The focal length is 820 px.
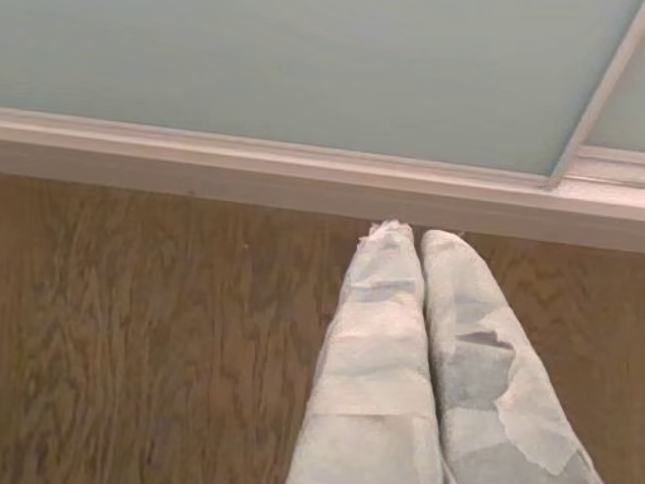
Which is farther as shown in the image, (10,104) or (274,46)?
(10,104)

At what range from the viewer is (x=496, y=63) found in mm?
614

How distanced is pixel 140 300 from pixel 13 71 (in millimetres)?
223

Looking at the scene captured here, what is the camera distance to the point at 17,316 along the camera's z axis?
72.7 cm

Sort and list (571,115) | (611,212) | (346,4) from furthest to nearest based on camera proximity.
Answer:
(611,212), (571,115), (346,4)

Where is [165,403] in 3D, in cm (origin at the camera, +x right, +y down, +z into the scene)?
(-13.4, 14.0, 69.6)

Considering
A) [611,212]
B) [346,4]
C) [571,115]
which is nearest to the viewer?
[346,4]

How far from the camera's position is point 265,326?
0.736 meters

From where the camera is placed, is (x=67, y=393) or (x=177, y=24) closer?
(x=177, y=24)

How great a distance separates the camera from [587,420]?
712 mm

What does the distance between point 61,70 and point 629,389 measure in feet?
1.872

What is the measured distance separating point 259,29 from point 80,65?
0.537ft

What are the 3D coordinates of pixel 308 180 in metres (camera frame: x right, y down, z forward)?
(-0.013, -0.056, 0.759)

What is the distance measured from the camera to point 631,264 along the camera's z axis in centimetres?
79.0

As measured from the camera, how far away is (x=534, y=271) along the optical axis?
30.69 inches

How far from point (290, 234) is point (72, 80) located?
0.237 meters

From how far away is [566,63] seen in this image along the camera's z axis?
607mm

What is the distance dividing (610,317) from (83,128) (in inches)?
20.38

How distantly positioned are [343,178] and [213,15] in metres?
0.199

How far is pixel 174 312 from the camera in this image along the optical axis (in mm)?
737

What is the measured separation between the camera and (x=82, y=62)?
68.5 cm

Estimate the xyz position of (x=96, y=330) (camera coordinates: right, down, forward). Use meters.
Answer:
(-0.200, 0.079, 0.725)

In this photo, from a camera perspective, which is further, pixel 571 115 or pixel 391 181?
pixel 391 181
